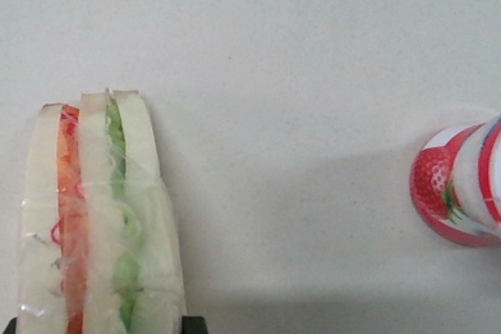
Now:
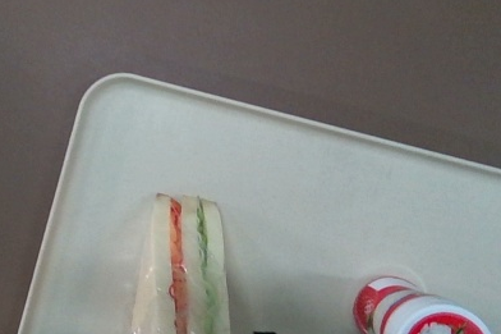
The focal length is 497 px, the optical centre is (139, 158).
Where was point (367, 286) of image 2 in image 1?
[422, 150]
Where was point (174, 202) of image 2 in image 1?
[67, 108]
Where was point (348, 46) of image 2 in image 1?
out of view
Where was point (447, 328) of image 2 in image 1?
out of view
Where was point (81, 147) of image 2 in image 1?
out of view
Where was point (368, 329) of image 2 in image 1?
[451, 215]
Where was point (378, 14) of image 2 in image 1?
out of view
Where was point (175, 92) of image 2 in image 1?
out of view
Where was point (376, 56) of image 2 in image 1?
out of view
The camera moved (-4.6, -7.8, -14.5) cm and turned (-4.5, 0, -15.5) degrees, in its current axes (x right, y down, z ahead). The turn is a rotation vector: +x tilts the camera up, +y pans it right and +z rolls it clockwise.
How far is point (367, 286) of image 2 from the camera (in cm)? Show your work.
Match in image 1: (422, 150)
Lens distortion: small
Corrected for the turn = (422, 150) rotated by (4.5, 0, 15.5) degrees = (419, 187)
Shift in y = 187 − 286 = -99 px
Pixels from centre = 187 − 158 = 29 px
Depth = (focal length × move down − pixels from centre × move ahead) ÷ shift = (497 × (-7.8) − 29 × (-14.5)) ÷ (-99) = (-3876.6 − (-420.5)) ÷ (-99) = -3456.1 ÷ (-99) = 34.9 cm
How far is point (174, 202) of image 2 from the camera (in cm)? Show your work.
Match in image 1: (67, 108)
Lens distortion: small
Corrected for the turn = (67, 108) rotated by (4.5, 0, 15.5) degrees = (88, 51)
Shift in y = 51 − 202 = -151 px
Pixels from centre = 51 − 158 = -107 px
Depth = (focal length × move down − pixels from centre × move ahead) ÷ shift = (497 × (-7.8) − (-107) × (-14.5)) ÷ (-151) = (-3876.6 − 1551.5) ÷ (-151) = -5428.1 ÷ (-151) = 35.9 cm
